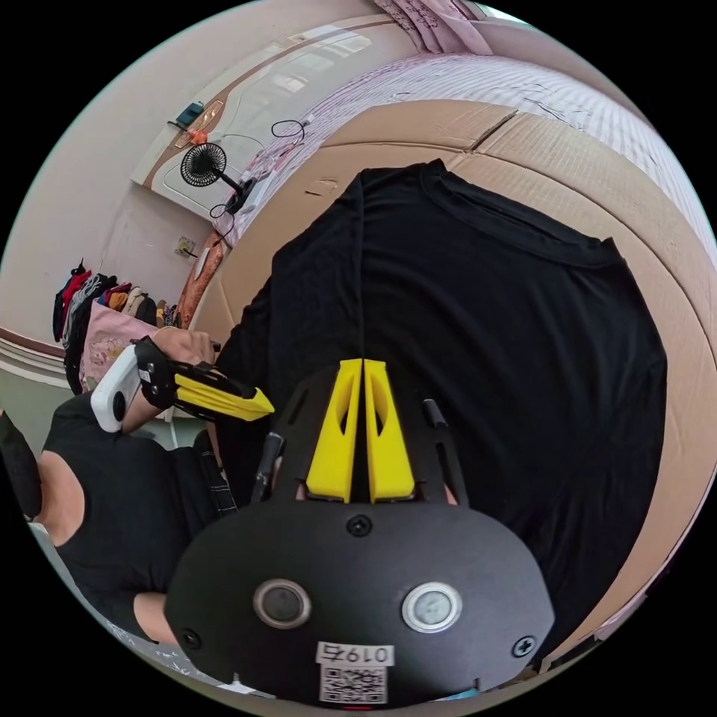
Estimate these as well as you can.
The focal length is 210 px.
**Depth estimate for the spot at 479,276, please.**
In camera coordinates, the spot at 479,276 has a depth of 21.1 cm.

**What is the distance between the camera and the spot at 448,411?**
The scene depth at the spot at 448,411 is 20.7 cm.

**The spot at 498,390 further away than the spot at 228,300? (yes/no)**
no

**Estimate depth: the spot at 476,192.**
Measured from the camera, the spot at 476,192 is 22.0 cm away.

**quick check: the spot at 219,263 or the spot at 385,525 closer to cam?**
When the spot at 219,263 and the spot at 385,525 are compared by distance to the camera, the closer is the spot at 385,525.

